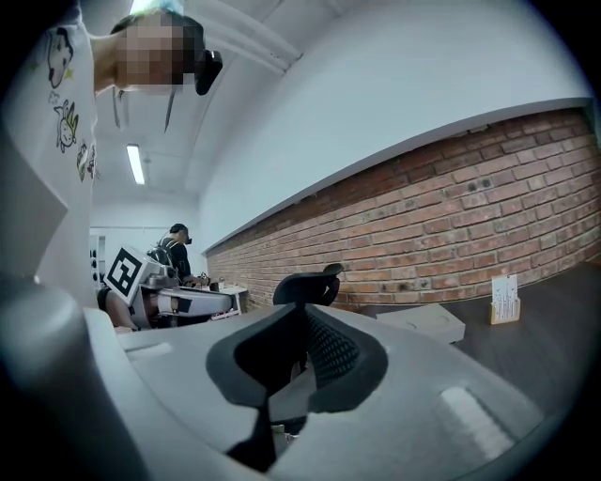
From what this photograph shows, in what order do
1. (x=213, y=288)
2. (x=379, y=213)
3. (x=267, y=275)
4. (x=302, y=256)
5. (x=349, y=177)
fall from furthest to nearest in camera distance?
(x=213, y=288) > (x=267, y=275) > (x=302, y=256) > (x=349, y=177) > (x=379, y=213)

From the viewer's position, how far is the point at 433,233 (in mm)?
454

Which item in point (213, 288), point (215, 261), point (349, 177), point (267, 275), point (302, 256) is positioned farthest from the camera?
point (215, 261)

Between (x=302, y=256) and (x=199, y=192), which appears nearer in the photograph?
(x=302, y=256)

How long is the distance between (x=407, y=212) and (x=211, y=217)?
2476 millimetres

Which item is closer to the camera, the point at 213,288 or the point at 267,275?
the point at 267,275

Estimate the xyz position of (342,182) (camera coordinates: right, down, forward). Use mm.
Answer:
(224, -289, 734)

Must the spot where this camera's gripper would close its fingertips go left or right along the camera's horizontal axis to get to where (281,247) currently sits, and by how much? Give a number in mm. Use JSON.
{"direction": "left", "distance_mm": 145}

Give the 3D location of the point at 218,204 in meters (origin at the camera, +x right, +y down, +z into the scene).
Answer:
(-1.165, -0.446, 1.830)

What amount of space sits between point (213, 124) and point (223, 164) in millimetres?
640

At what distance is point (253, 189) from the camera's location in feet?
3.713

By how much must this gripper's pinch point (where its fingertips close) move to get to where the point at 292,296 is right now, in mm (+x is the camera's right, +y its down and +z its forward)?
(-20, 143, 335)

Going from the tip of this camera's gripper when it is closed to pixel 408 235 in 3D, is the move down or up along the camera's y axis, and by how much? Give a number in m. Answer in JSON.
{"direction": "up", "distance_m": 0.056}

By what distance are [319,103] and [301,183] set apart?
0.501 m

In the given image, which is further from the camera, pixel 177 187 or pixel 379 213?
pixel 177 187

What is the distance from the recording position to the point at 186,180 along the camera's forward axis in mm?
2554

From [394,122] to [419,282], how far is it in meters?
0.661

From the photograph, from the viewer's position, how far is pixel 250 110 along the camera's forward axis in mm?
1270

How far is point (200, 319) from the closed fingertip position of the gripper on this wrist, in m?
0.182

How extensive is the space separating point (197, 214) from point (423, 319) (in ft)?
13.529

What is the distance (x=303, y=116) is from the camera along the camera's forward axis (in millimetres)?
734

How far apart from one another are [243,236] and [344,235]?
1191 mm

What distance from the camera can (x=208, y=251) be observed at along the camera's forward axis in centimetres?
278.8

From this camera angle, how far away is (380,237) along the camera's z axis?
60.9cm

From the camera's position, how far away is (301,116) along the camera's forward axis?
0.745 m

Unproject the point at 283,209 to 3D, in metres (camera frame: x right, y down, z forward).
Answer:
(-0.128, -0.193, 1.006)

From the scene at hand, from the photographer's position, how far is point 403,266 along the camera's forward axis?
0.539 metres
